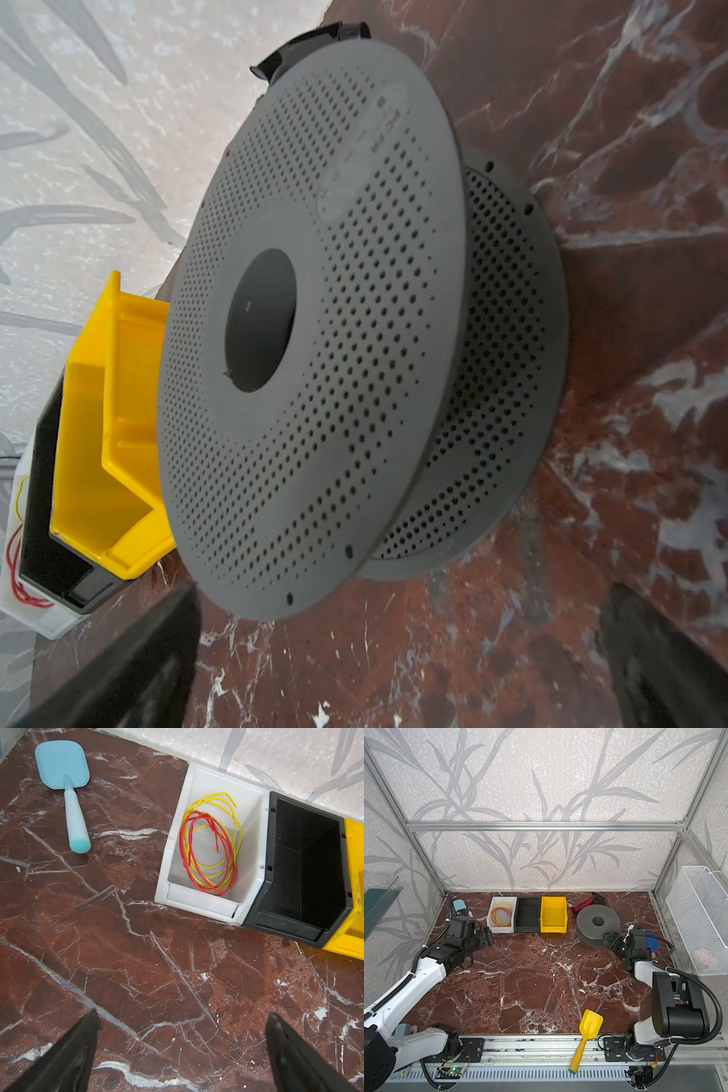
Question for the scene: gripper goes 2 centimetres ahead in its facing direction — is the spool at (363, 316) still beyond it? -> yes
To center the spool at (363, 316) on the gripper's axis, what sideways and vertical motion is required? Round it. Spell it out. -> one centimetre to the left and five centimetres up
